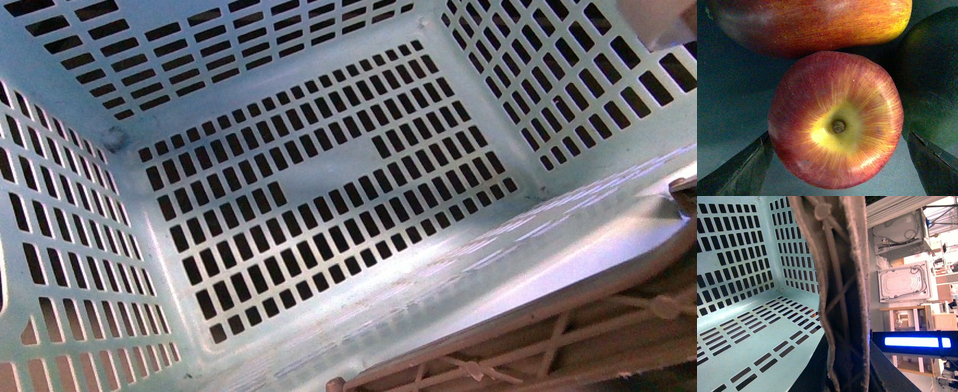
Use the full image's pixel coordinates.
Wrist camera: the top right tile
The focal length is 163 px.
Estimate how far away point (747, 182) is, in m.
0.072
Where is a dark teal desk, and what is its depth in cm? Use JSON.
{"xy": [729, 89], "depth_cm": 13.9}
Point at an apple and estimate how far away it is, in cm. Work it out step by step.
Position in the image: (835, 121)
Edge pixels: (814, 185), (857, 55)
Size in the image = √((857 - 814)² + (185 - 55)²) = 137 px
True size ≈ 6.5 cm
Depth = focal length × true size / size in the image = 163 × 6.5 / 137 = 7.7 cm
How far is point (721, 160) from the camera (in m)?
0.151
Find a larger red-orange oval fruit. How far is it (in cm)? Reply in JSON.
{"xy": [811, 24], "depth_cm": 7.9}
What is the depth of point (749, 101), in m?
0.141
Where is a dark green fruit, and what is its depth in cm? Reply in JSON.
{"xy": [932, 78], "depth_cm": 8.5}
